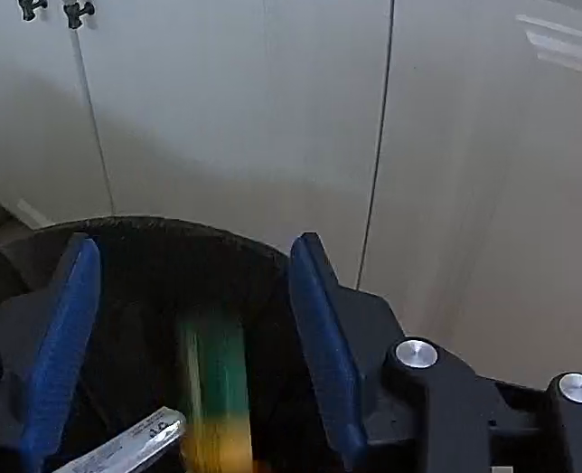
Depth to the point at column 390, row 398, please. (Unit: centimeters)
8.4 cm or so.
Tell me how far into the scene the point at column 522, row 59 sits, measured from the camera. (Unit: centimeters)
I'd say 30.8 cm.
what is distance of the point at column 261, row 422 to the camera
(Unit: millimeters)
That's 357 mm.
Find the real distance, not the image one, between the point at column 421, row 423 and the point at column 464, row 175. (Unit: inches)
Estimated: 13.0 in.
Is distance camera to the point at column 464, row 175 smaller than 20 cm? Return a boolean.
false
